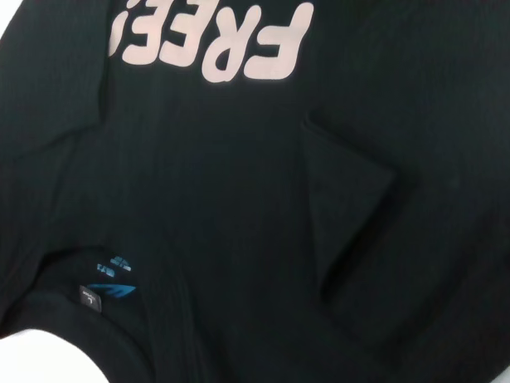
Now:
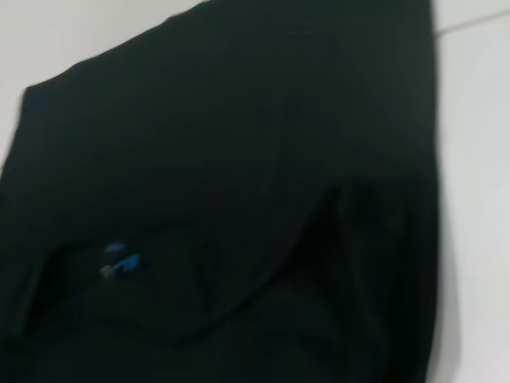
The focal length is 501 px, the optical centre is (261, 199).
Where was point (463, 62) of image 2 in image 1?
out of view
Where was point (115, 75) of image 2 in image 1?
out of view
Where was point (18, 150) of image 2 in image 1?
out of view
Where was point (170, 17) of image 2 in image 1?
out of view
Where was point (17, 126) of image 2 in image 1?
out of view
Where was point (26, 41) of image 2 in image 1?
out of view
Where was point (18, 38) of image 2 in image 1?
out of view
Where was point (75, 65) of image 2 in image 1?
out of view
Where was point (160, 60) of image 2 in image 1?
out of view
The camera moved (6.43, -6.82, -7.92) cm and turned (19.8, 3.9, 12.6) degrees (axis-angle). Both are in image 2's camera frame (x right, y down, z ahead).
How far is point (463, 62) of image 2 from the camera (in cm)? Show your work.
Match in image 1: out of view, so can't triangulate
Depth ≈ 32.1 cm
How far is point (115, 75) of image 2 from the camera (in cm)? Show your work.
Match in image 1: out of view, so can't triangulate
Depth ≈ 58.0 cm
